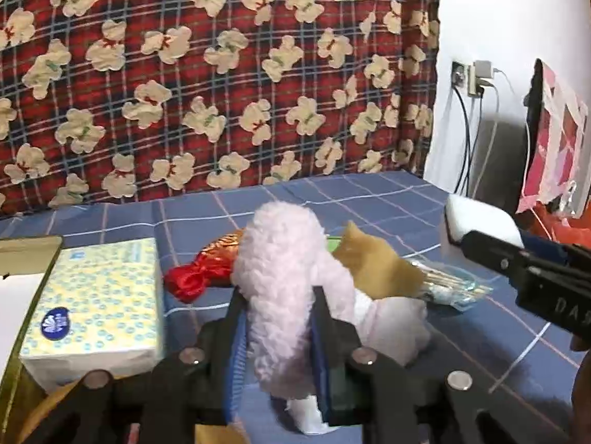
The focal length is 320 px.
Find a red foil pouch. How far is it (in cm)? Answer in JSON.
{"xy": [204, 271], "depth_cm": 27.3}
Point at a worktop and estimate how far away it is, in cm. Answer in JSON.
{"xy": [519, 327], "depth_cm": 22.4}
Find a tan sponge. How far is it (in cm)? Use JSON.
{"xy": [370, 266], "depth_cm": 21.3}
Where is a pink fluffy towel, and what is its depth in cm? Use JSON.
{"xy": [287, 281], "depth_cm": 10.4}
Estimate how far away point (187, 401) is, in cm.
6.3
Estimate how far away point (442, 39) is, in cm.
64.3
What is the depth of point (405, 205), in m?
0.506
